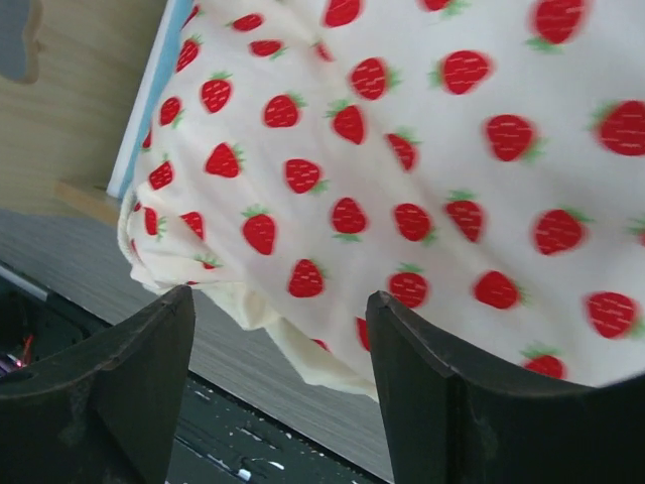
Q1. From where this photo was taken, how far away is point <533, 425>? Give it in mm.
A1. 53

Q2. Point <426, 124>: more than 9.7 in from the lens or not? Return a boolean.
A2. false

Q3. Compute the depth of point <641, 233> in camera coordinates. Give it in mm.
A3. 142

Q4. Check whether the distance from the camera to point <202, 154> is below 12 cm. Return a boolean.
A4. false

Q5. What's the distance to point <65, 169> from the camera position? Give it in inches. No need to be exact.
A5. 11

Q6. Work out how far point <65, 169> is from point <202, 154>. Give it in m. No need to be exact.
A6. 0.16

